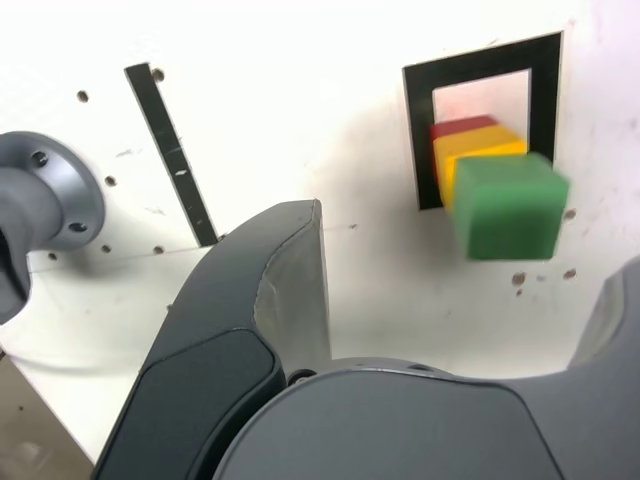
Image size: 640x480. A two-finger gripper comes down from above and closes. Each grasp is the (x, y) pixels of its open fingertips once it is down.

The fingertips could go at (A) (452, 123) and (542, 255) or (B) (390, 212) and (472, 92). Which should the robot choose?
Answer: A

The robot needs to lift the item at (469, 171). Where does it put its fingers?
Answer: [[412, 168], [581, 213]]

